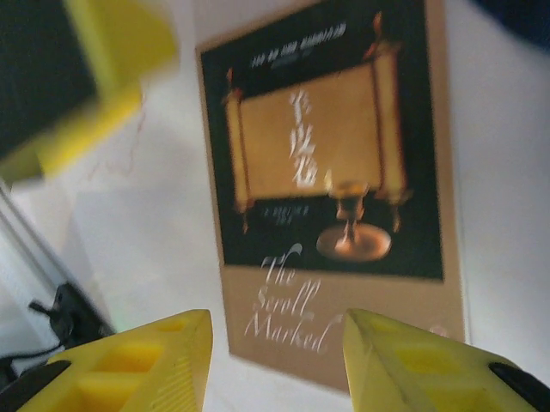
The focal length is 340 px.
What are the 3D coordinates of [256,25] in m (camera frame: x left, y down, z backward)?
(0.010, -0.105, -0.195)

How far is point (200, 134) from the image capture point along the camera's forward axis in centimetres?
24.1

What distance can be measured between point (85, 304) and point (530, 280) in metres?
0.377

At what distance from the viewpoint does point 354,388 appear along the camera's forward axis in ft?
0.272

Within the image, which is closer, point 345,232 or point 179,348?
point 179,348

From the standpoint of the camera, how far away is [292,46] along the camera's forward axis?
0.587 feet

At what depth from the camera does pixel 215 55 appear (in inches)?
8.24

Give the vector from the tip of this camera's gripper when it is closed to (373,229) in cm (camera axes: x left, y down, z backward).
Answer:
(-4.7, -2.2, -7.0)

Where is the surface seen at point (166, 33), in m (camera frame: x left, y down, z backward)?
(0.030, -0.049, -0.095)

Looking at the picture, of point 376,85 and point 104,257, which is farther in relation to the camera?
point 104,257

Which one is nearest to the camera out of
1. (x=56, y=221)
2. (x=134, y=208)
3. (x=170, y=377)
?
(x=170, y=377)

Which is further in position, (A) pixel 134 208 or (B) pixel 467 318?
(A) pixel 134 208

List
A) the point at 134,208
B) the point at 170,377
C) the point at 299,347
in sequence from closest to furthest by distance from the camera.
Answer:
the point at 170,377 < the point at 299,347 < the point at 134,208

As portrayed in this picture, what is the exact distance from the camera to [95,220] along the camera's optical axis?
0.327 meters

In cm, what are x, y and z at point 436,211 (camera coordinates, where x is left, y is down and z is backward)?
(-7.1, 0.2, -14.7)

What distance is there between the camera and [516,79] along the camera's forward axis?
14.1 cm

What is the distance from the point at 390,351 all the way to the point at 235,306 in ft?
0.553

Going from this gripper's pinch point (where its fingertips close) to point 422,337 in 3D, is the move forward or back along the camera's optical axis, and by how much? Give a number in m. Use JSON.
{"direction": "back", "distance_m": 0.021}

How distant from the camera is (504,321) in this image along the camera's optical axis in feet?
0.499

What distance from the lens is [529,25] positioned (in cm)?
13.3

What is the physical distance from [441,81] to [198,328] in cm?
13.5

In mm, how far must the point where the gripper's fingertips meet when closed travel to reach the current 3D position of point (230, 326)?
149

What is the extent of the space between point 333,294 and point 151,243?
169 millimetres

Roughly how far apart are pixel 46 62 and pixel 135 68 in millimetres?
18

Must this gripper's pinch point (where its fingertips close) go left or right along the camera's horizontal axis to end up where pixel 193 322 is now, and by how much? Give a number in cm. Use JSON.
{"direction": "left", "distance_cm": 2.0}

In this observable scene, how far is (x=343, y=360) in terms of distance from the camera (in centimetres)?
18.4

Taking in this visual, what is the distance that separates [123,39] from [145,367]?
0.075 metres
